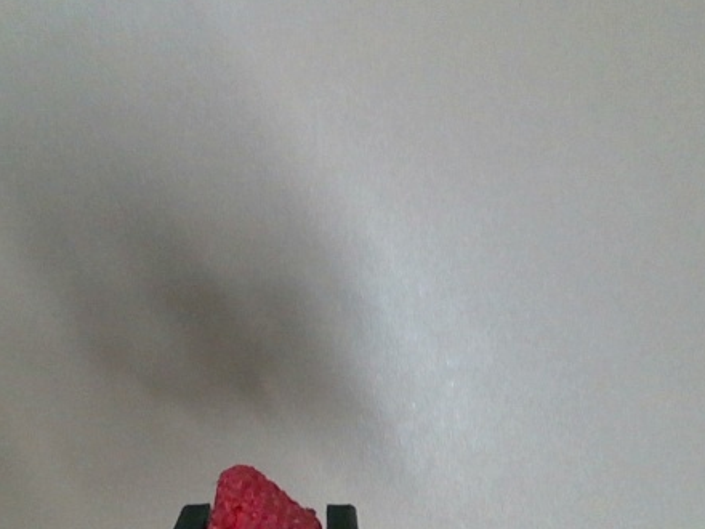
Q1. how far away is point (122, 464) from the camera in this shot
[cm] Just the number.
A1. 23.6

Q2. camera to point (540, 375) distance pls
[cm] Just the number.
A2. 24.9

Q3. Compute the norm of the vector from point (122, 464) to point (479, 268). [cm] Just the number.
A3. 16.1

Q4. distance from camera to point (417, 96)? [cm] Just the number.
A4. 24.6

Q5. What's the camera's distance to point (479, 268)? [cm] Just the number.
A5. 24.7

